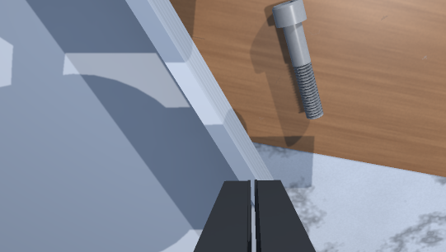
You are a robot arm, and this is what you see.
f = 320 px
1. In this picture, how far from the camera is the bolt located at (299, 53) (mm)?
~95 mm
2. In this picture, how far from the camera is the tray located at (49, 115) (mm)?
~115 mm
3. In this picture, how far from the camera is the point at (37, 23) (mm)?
~102 mm
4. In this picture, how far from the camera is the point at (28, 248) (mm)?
~142 mm
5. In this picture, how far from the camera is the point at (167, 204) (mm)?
~127 mm
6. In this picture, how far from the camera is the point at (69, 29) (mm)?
~102 mm
